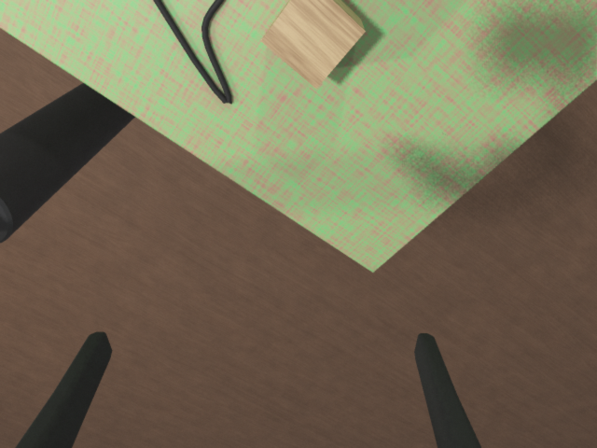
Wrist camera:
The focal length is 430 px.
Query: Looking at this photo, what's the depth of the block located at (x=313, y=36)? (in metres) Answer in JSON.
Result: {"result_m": 0.30}
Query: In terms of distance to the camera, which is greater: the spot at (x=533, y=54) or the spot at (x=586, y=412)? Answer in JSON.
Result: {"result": "spot at (x=586, y=412)"}
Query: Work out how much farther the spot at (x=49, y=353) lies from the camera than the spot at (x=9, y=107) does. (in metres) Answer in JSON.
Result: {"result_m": 0.54}
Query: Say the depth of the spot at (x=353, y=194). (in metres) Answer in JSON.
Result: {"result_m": 0.43}
